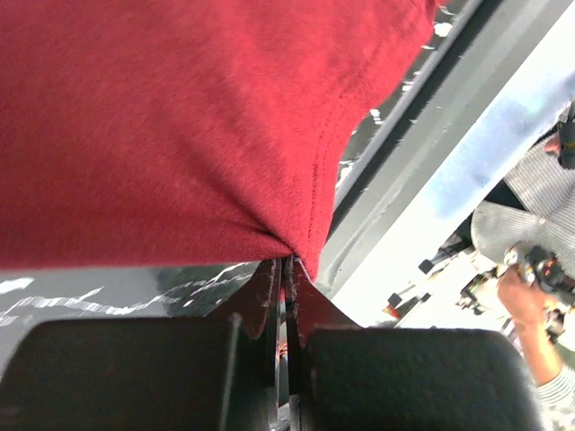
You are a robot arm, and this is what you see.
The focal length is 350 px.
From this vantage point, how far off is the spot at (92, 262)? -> Around 14.0 cm
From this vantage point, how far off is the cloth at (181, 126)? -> Around 13.0 cm
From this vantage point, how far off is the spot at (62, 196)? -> Around 11.8 cm
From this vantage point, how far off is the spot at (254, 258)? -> Around 15.9 cm
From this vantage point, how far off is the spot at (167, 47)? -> Around 11.0 cm
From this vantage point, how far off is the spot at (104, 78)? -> Around 10.5 cm
